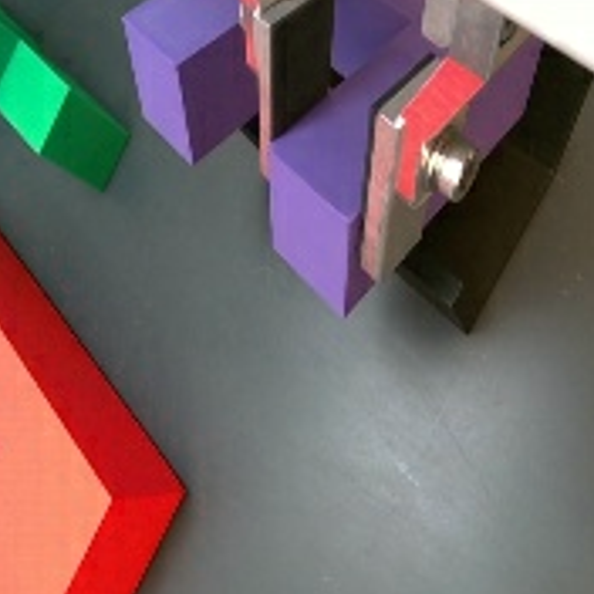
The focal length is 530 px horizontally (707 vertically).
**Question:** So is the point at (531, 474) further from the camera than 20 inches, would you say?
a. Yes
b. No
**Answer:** b

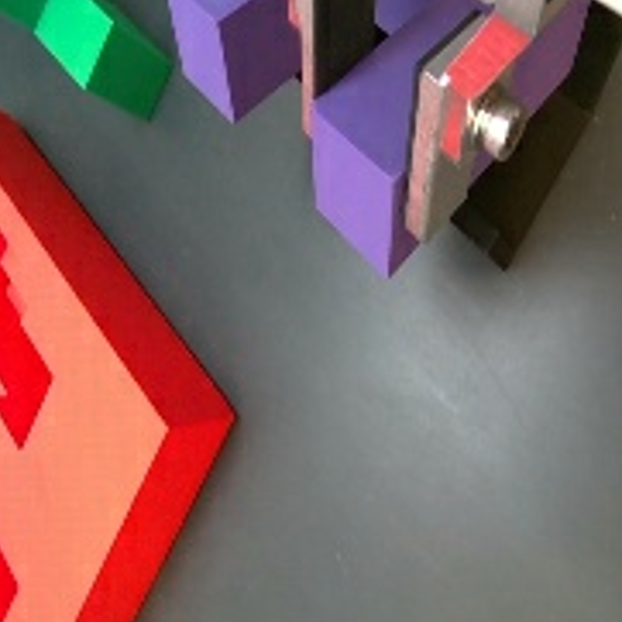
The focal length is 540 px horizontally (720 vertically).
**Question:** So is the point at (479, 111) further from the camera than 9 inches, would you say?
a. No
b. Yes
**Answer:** a

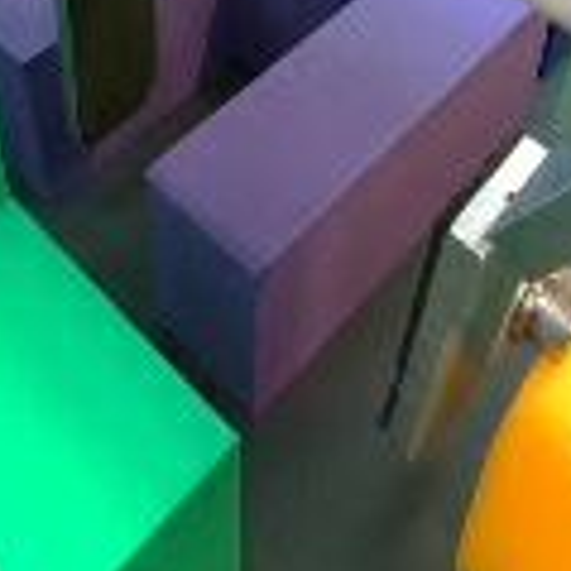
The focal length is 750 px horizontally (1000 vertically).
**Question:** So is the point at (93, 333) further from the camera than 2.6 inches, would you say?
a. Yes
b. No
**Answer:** a

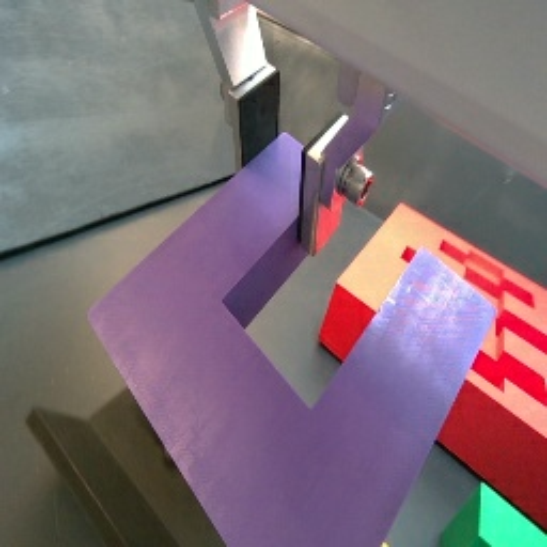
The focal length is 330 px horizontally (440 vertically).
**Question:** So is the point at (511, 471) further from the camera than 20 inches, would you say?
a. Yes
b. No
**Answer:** b

